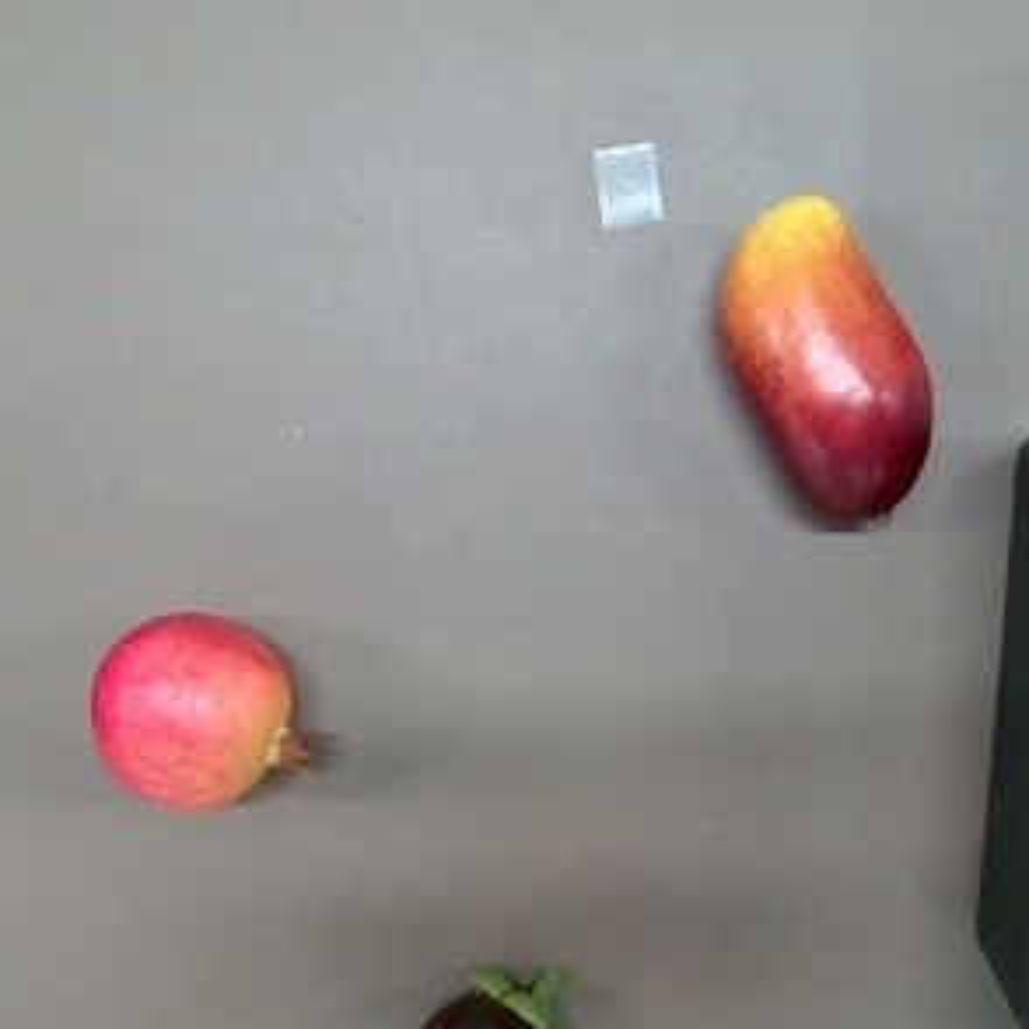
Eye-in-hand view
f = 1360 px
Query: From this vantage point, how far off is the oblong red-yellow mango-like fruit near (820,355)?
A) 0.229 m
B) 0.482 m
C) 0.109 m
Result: B) 0.482 m
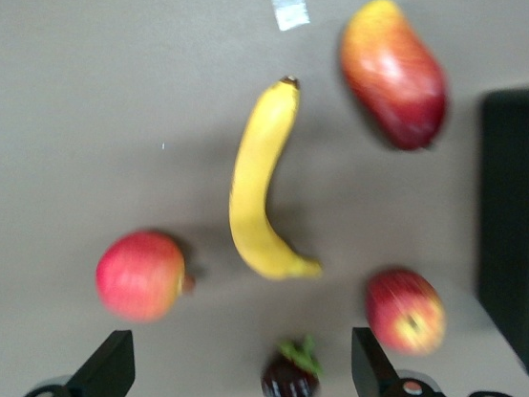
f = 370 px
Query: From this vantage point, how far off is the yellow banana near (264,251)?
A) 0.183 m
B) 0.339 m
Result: B) 0.339 m
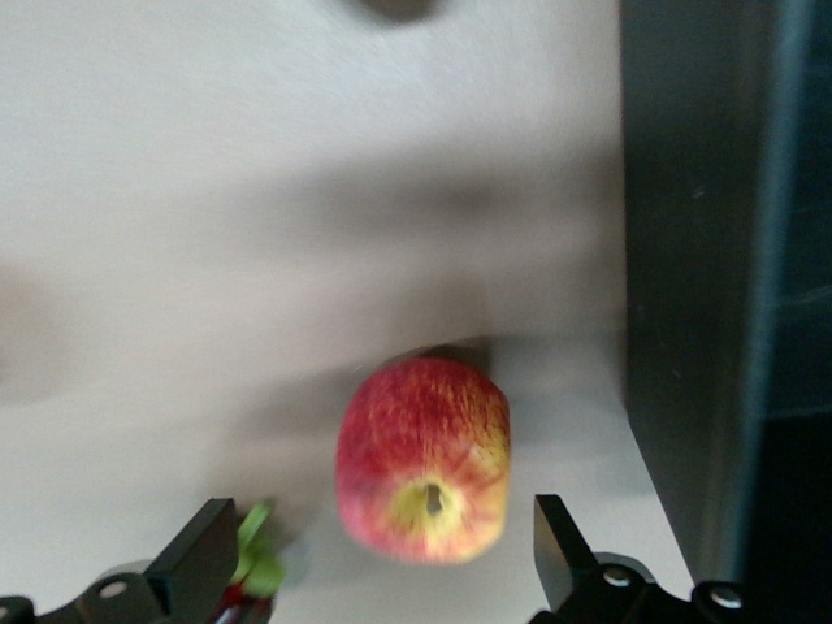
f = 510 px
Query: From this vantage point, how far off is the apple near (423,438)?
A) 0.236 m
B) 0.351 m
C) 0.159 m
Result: C) 0.159 m
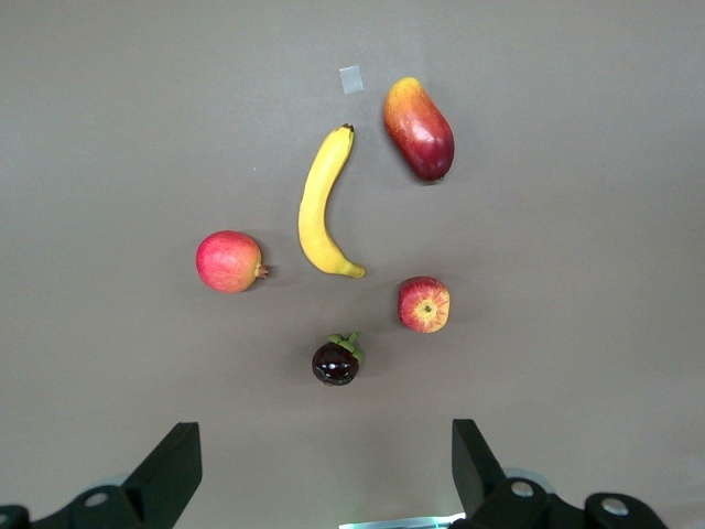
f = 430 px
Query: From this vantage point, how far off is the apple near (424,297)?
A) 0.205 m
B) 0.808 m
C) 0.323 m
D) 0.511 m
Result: D) 0.511 m
